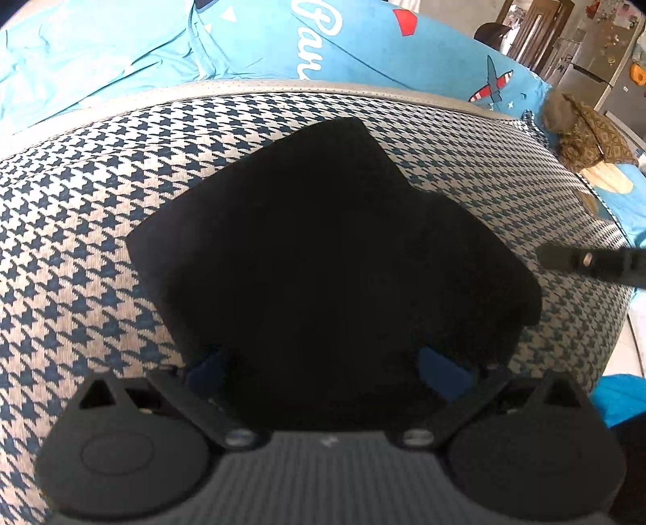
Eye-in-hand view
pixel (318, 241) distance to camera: 7.1 inches
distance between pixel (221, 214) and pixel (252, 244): 1.1 inches
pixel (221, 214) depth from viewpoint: 6.6 inches
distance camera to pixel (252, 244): 6.6 inches
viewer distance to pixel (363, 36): 13.9 inches
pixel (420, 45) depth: 15.7 inches
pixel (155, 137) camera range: 9.4 inches
